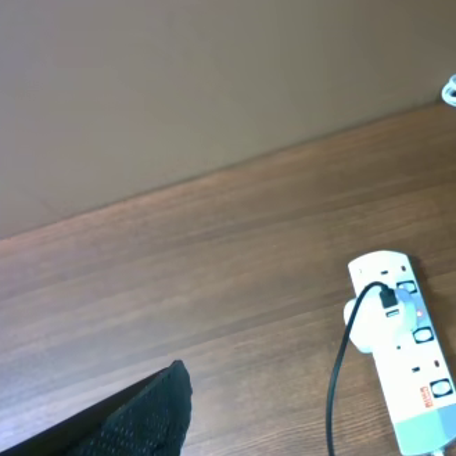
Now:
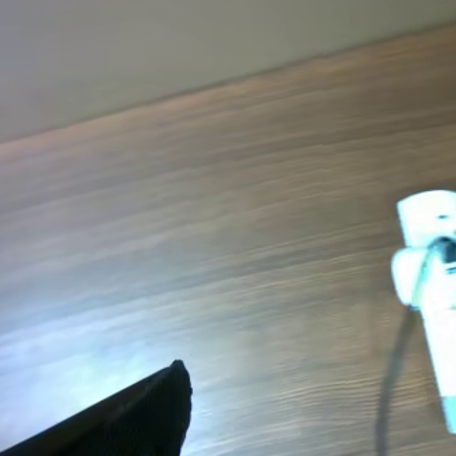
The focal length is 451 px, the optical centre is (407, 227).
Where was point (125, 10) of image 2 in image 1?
[114, 125]
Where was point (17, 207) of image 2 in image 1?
[5, 297]
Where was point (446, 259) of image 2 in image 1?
[385, 304]
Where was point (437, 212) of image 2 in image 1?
[380, 269]
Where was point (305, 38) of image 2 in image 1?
[264, 136]
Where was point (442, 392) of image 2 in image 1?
[393, 422]
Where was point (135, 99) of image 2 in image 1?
[117, 195]
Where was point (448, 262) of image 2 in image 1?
[387, 306]
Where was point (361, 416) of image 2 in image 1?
[323, 453]
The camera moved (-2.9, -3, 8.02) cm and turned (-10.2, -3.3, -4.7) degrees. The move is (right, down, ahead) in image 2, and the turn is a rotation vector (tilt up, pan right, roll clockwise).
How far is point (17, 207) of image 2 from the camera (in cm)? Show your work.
In image 1: (5, 297)
Lens distortion: too large to triangulate
Estimated depth ~ 48.0 cm
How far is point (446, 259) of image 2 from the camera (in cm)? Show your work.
In image 1: (385, 304)
Lens distortion: small
Without the rotation = (385, 304) rotated by (10.2, 3.3, 4.7) degrees = (408, 222)
Shift in x = 408 - 446 = -38 px
Pixels from centre = 408 - 407 = 1 px
Depth = (focal length * move right - pixels from centre * move ahead) / shift = (451 * (-2.9) - 1 * 8.02) / (-38) = (-1307.9 - 8.02) / (-38) = -1315.92 / (-38) = 34.6 cm
